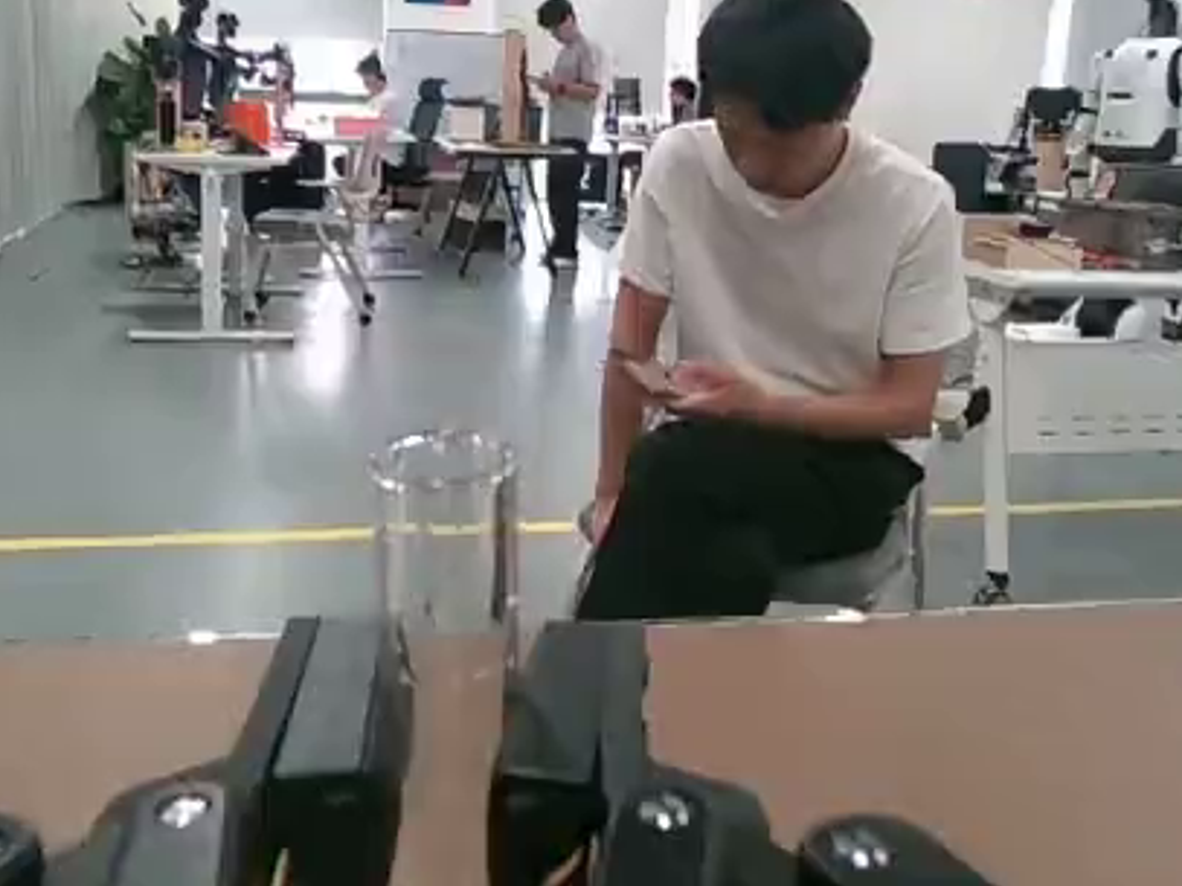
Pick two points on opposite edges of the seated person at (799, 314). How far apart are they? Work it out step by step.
Actual size ≈ 46.9 cm
Edges: (619, 288), (966, 339)
Size in pixels = √((966 − 619)² + (339 − 288)²) = 351 px
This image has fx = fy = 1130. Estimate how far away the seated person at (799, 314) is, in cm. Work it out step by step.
Depth = focal length × actual size / size in pixels = 1130 × 46.9 / 351 = 151.0 cm
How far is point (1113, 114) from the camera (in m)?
3.711
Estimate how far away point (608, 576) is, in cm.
141.2
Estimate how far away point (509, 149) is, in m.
5.809
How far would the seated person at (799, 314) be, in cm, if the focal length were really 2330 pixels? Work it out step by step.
Depth = focal length × actual size / size in pixels = 2330 × 46.9 / 351 = 311.3 cm
